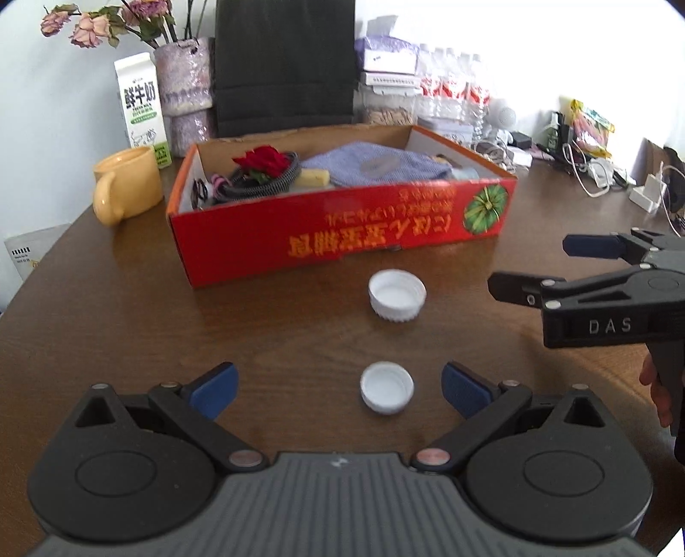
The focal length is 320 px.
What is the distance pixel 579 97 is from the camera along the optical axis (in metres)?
0.591

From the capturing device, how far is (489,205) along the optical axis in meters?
0.294

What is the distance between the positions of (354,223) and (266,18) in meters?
0.470

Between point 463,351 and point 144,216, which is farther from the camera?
point 144,216

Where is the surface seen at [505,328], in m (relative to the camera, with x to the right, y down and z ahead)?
(0.128, 0.033, 0.222)

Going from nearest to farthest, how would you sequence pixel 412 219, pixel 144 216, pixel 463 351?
1. pixel 463 351
2. pixel 412 219
3. pixel 144 216

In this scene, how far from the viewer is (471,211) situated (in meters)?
0.292

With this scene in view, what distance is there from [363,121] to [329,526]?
0.622m

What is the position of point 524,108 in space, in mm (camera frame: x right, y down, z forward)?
(474, -457, 629)

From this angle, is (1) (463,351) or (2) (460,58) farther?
(2) (460,58)

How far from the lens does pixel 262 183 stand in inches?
10.93

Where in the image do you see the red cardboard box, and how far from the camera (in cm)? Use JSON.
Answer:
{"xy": [343, 232], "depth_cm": 26.0}

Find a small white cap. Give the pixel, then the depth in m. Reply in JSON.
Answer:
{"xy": [386, 393], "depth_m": 0.178}

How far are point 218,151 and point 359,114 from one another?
304mm

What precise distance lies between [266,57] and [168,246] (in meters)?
0.401

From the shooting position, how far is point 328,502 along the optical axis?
0.047 m

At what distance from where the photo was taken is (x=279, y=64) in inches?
18.31

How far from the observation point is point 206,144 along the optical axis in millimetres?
371

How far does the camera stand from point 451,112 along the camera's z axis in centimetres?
59.4

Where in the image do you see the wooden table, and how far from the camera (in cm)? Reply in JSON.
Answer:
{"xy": [129, 326], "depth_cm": 21.5}
